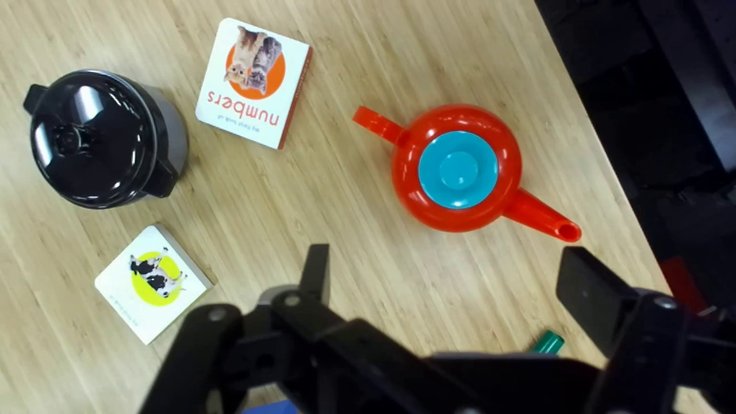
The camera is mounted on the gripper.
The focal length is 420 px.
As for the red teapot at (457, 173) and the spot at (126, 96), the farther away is the spot at (126, 96).
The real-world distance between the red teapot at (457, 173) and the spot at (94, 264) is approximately 41 cm.
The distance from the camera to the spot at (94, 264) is 47 cm.
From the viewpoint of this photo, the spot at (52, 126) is 37 cm away.
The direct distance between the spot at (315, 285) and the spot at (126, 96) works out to 34 cm.
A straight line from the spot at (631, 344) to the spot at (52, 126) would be 44 cm long.
